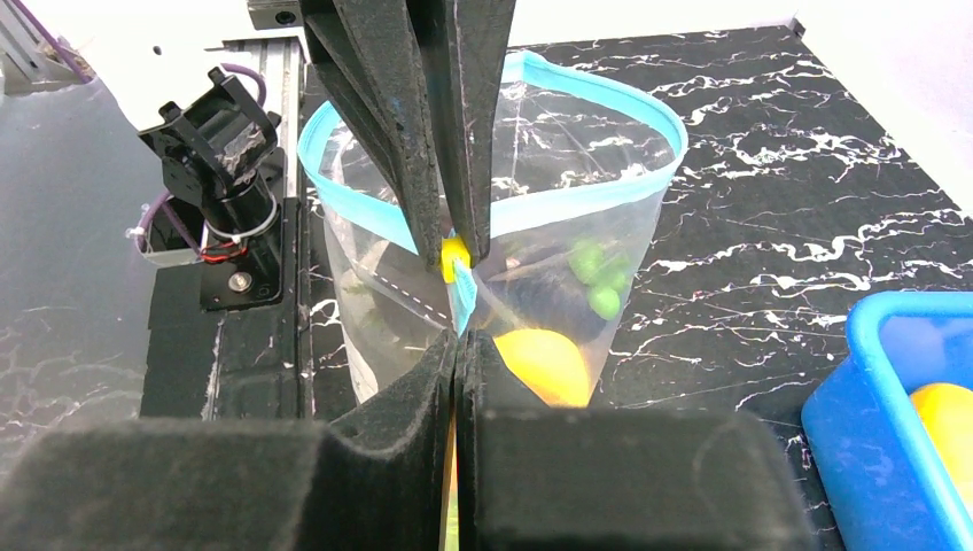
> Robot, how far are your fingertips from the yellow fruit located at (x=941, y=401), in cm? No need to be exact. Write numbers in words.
Forty-one centimetres
